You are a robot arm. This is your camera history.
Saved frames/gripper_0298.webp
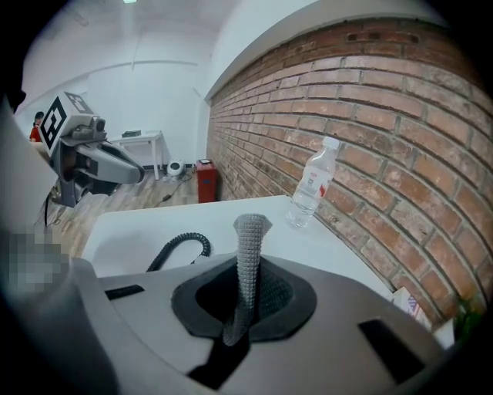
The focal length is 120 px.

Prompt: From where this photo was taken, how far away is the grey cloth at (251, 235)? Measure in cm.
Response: 8.7 cm.

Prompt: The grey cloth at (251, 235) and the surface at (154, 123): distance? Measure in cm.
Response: 278.9 cm.

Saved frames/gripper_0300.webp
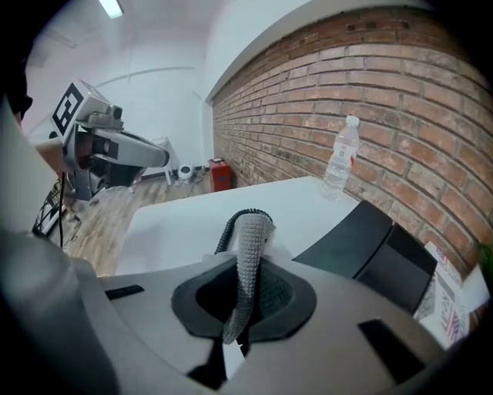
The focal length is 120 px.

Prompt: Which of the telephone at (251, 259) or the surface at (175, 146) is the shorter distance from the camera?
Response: The telephone at (251, 259).

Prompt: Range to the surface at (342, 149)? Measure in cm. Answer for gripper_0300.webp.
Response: 22.2 cm.

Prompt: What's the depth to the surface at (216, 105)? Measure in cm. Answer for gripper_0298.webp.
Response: 142.4 cm.

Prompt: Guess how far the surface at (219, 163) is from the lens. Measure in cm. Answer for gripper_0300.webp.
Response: 126.2 cm.

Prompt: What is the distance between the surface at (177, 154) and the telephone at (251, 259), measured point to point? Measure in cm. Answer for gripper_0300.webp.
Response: 270.5 cm.

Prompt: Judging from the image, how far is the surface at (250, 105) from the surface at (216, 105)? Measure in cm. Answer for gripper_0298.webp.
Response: 117.7 cm.

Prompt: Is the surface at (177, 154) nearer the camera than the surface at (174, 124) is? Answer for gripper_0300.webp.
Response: No.

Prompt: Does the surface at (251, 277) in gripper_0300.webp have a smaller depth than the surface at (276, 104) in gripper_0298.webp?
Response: Yes.

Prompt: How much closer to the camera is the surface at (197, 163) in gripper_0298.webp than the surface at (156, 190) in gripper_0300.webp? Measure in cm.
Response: 55.3 cm.

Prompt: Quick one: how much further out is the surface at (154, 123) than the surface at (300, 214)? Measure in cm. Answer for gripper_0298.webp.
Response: 140.2 cm.

